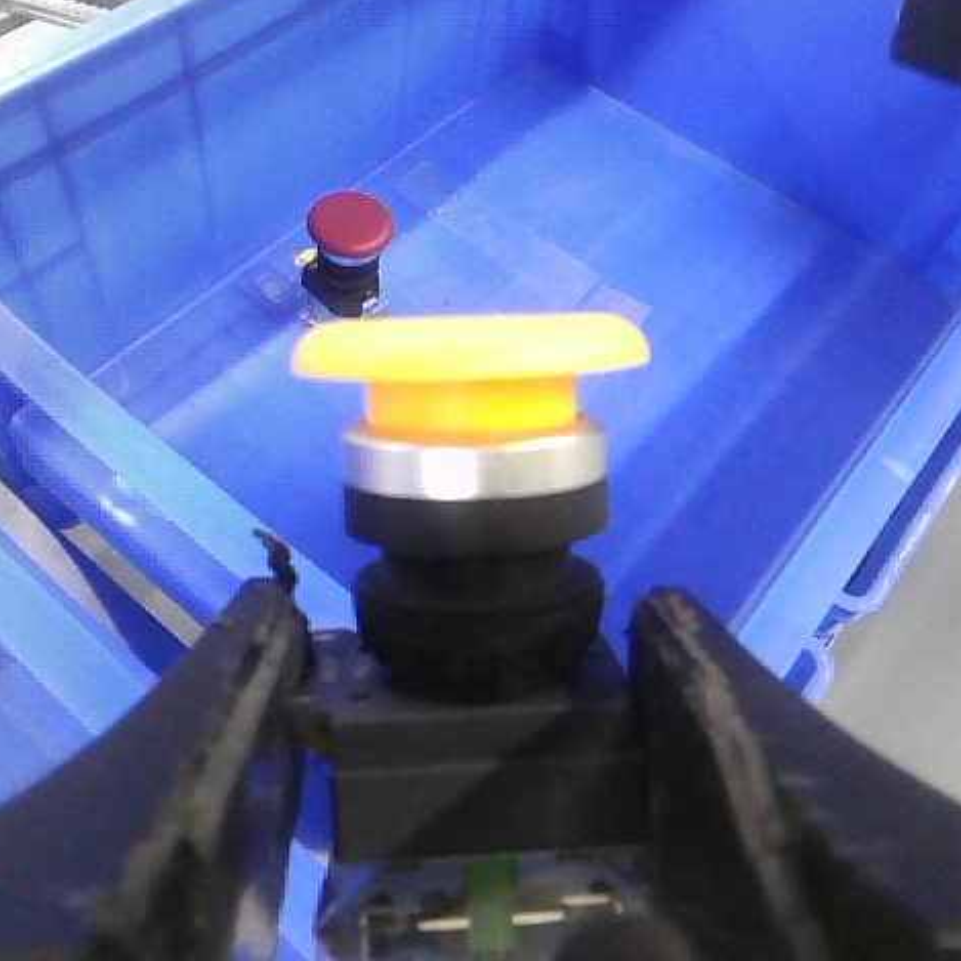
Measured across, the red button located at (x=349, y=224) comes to 3.8 cm.
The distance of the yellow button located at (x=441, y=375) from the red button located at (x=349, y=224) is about 36.4 cm.
